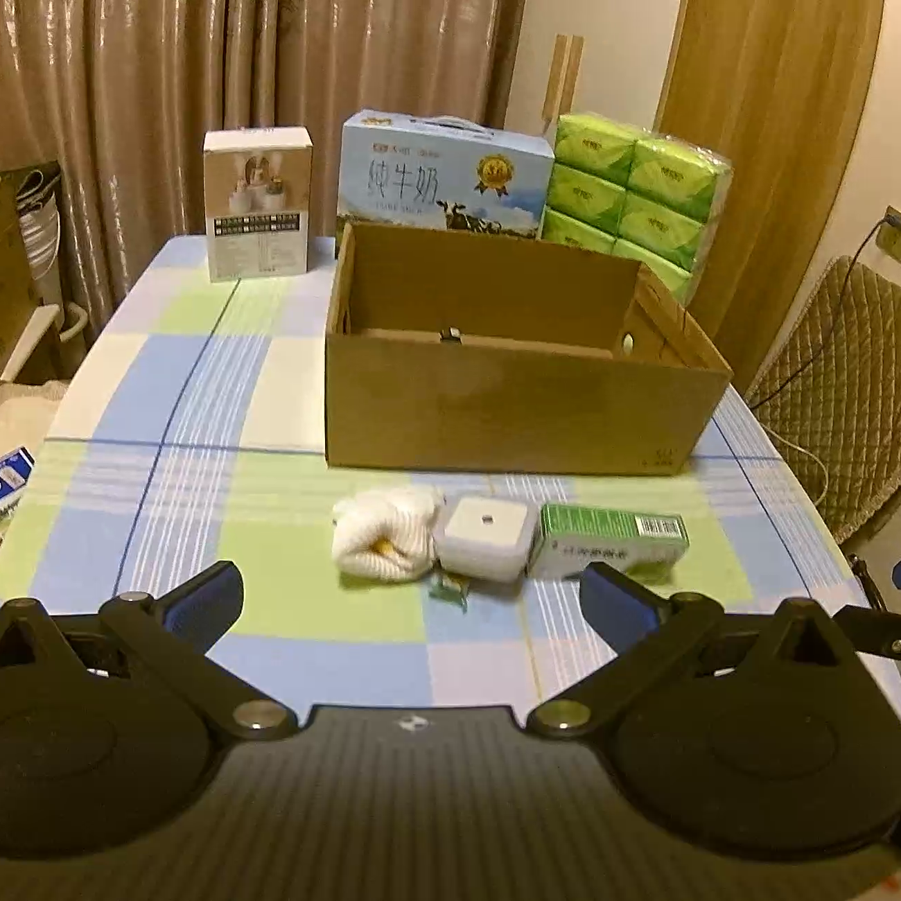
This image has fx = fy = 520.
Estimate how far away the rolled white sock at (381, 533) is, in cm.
33.6
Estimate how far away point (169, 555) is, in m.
0.34
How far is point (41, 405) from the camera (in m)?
0.78
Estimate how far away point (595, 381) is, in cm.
37.2
